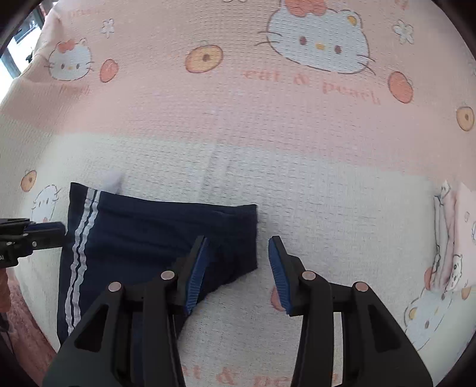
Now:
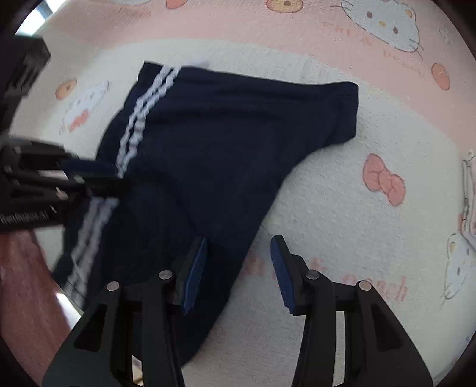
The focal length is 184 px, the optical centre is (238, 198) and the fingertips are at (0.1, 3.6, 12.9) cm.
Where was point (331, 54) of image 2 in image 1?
[249, 124]
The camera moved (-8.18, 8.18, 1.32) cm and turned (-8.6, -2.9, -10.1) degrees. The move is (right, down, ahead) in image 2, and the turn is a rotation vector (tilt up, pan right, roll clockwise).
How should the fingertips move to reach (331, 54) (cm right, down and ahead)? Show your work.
Same point in image 1: (249, 124)
Lens distortion: too large to triangulate
Estimated depth ≈ 15.4 cm
Right of the camera ≈ 11.7 cm
Down from the camera ≈ -18.1 cm
From the fingertips = (right, down, depth) - fingertips = (11.7, -18.1, 15.4) - (0.1, 3.6, 12.9) = (11.6, -21.7, 2.5) cm
Between the fingers? no
